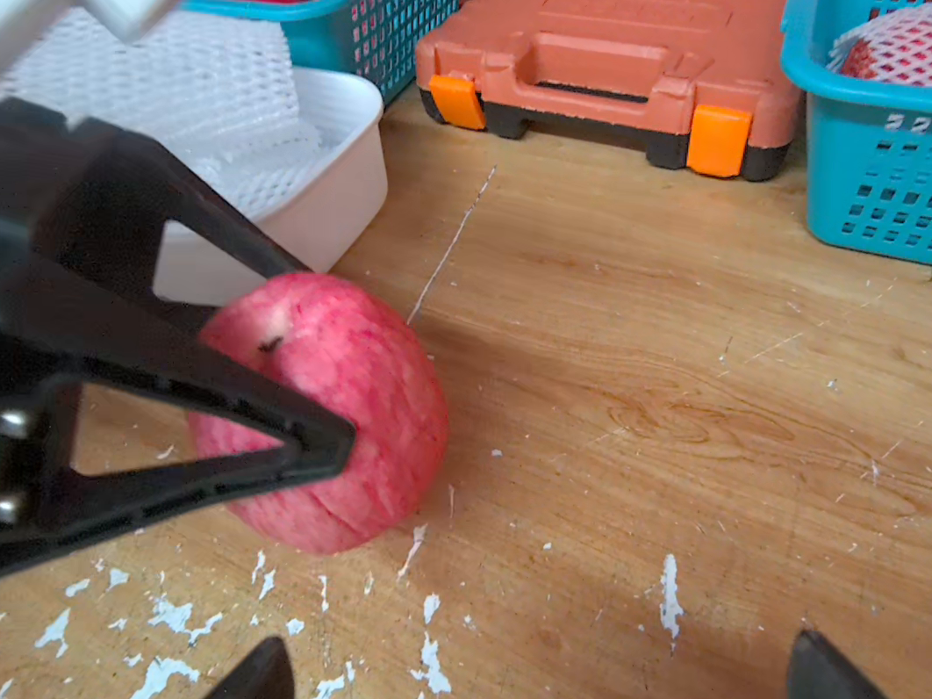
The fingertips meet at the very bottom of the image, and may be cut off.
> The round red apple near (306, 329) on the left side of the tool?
Yes.
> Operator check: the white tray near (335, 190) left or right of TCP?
left
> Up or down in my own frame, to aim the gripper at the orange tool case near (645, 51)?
up
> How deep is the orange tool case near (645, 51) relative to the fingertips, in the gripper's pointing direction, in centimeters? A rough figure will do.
38
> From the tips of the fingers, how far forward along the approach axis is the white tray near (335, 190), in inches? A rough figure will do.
10
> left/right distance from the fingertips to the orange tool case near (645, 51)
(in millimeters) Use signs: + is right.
67
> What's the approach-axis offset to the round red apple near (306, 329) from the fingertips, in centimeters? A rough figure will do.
9
